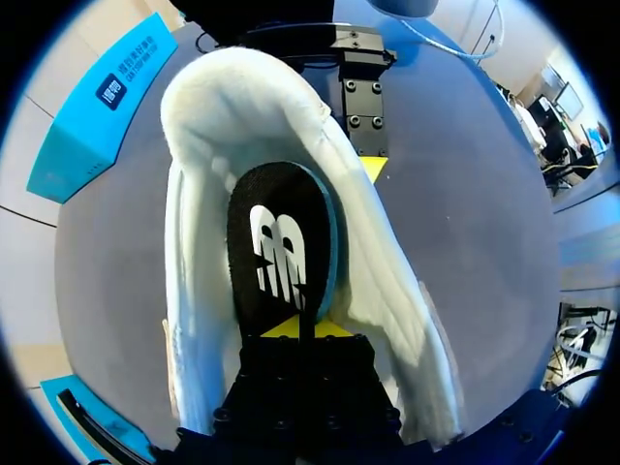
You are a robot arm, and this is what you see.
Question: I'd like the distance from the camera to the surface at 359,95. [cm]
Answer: approx. 8.5 centimetres

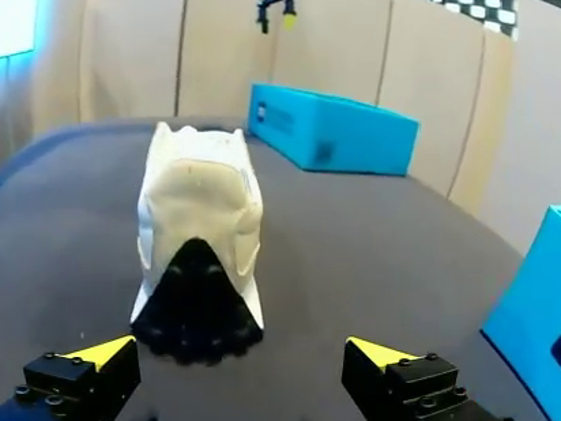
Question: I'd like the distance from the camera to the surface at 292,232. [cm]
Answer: approx. 33.0 centimetres

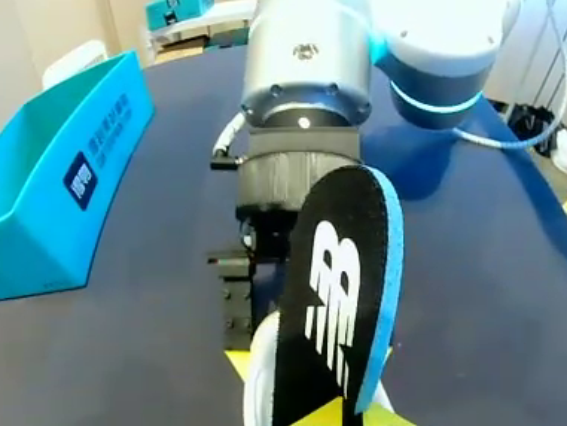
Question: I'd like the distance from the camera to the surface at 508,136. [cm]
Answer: approx. 43.1 centimetres

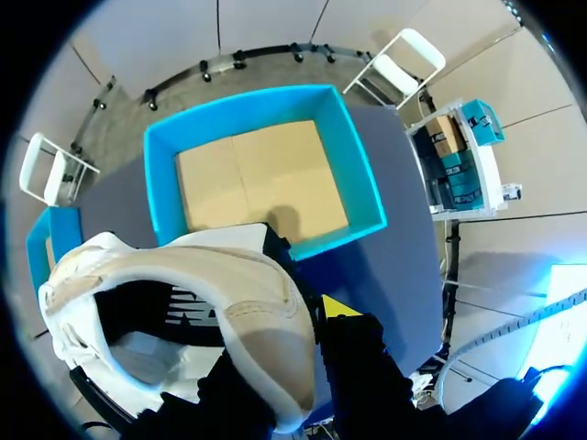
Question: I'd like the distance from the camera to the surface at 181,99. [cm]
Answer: approx. 102.6 centimetres

